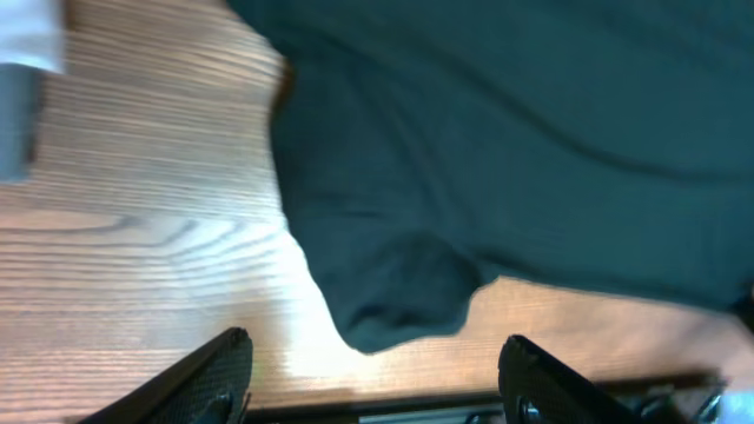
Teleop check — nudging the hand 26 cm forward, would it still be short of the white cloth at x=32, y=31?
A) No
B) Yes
A)

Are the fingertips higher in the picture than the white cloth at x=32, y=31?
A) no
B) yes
A)

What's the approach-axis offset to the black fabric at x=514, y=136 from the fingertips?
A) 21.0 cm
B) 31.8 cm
A)

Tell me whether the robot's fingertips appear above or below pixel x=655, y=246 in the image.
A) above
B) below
B)

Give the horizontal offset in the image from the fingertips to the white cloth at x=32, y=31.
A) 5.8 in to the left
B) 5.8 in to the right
A)

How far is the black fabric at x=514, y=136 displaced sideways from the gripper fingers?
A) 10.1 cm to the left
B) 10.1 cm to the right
B)

